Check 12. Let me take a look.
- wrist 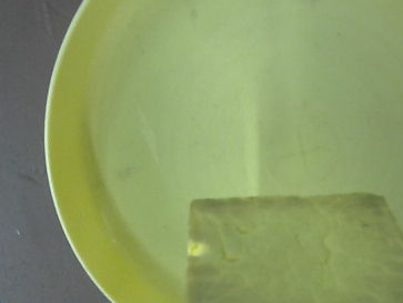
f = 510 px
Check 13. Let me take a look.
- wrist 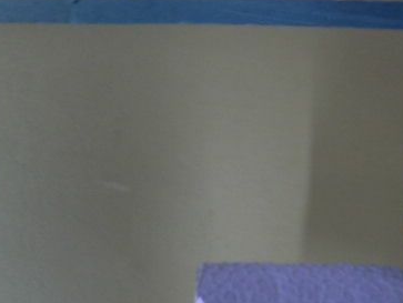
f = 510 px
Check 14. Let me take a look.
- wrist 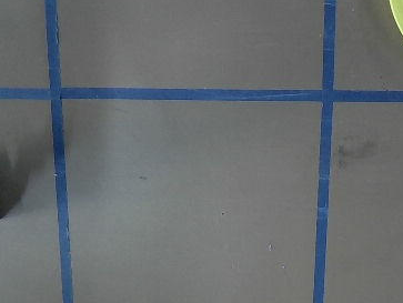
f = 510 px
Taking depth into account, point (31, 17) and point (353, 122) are 12 inches apart.
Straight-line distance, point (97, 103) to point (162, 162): 3 inches.
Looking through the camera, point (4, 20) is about 19 inches away.
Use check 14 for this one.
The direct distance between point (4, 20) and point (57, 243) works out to 8 inches.
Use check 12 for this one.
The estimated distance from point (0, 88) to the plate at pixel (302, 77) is 4 inches.
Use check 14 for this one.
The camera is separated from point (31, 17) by 19 inches.
